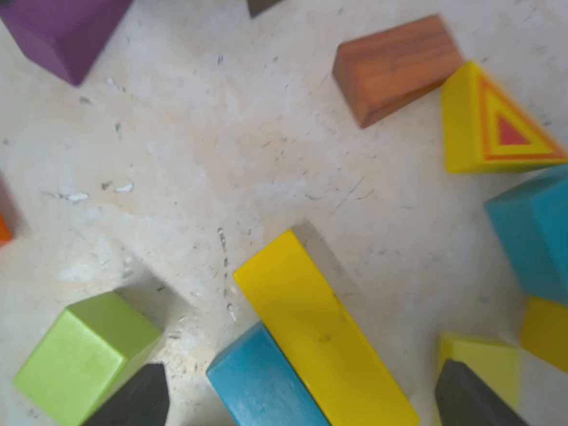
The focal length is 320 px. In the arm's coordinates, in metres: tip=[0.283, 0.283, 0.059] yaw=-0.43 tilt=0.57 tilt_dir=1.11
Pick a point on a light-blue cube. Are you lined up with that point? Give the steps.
Light-blue cube: pixel (284, 425)
Spot straight below the gripper: (306, 331)
Gap right in the image ≈ -0.008 m
Gap up in the image ≈ -0.033 m
Image right, in the arm's axes = (cos(yaw), sin(yaw)) = (cos(-0.43), sin(-0.43)) = (0.909, -0.417)
Image up, in the arm's axes = (-sin(yaw), cos(yaw)) = (0.417, 0.909)
Move = gap right × image right + gap up × image up = -0.008 × (0.909, -0.417) + (-0.033) × (0.417, 0.909) = (-0.021, -0.027) m
Target = tip + move = (0.283, 0.283) + (-0.021, -0.027) = (0.262, 0.256) m
Length of the move = √((-0.021)² + (-0.027)²) = 0.034 m
Lined up (within 0.02 m)? 0.034 ≥ 0.02, so no
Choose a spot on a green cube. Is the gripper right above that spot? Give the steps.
Green cube: pixel (97, 345)
Spot straight below the gripper: (306, 331)
Gap right in the image ≈ -0.073 m
Gap up in the image ≈ -0.001 m
Image right, in the arm's axes = (cos(yaw), sin(yaw)) = (cos(-0.43), sin(-0.43)) = (0.909, -0.417)
Image up, in the arm's axes = (-sin(yaw), cos(yaw)) = (0.417, 0.909)
Move = gap right × image right + gap up × image up = -0.073 × (0.909, -0.417) + (-0.001) × (0.417, 0.909) = (-0.067, 0.030) m
Target = tip + move = (0.283, 0.283) + (-0.067, 0.030) = (0.216, 0.313) m
Length of the move = √((-0.067)² + 0.030²) = 0.073 m
Lined up (within 0.02 m)? 0.073 ≥ 0.02, so no
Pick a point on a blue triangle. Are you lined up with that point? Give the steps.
Blue triangle: pixel (545, 213)
Spot straight below the gripper: (306, 331)
Gap right in the image ≈ 0.089 m
Gap up in the image ≈ 0.043 m
Image right, in the arm's axes = (cos(yaw), sin(yaw)) = (cos(-0.43), sin(-0.43)) = (0.909, -0.417)
Image up, in the arm's axes = (-sin(yaw), cos(yaw)) = (0.417, 0.909)
Move = gap right × image right + gap up × image up = 0.089 × (0.909, -0.417) + 0.043 × (0.417, 0.909) = (0.099, 0.002) m
Target = tip + move = (0.283, 0.283) + (0.099, 0.002) = (0.382, 0.285) m
Length of the move = √(0.099² + 0.002²) = 0.099 m
Lined up (within 0.02 m)? 0.099 ≥ 0.02, so no
